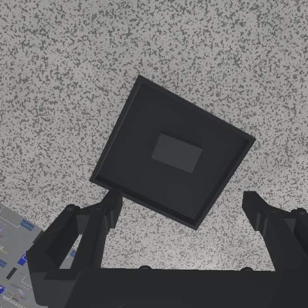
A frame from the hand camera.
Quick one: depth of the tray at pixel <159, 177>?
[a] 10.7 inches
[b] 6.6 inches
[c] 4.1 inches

[a] 10.7 inches

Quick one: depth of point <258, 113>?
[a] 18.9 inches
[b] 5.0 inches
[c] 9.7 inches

[c] 9.7 inches

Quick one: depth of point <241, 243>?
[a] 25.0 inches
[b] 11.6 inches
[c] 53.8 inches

[b] 11.6 inches

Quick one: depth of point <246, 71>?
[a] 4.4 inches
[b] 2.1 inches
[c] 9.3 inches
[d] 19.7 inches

[c] 9.3 inches

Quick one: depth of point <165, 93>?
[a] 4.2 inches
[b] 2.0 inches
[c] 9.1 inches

[c] 9.1 inches

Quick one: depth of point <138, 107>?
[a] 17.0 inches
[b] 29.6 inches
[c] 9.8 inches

[c] 9.8 inches

